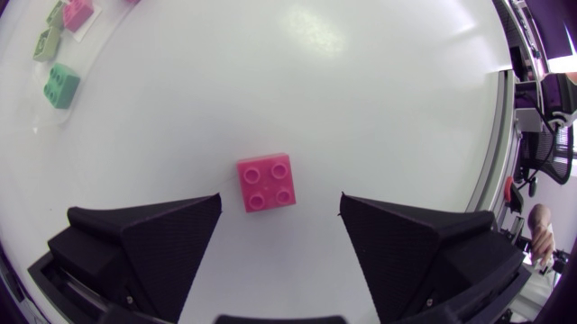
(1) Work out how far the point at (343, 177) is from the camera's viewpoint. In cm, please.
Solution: 14.7 cm
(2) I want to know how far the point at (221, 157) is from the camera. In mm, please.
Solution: 133 mm
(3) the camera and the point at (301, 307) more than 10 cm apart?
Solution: yes
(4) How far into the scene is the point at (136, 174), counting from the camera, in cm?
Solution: 12.4 cm
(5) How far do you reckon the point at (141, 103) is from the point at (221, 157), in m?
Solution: 0.073 m
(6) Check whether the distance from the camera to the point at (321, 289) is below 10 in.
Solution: yes
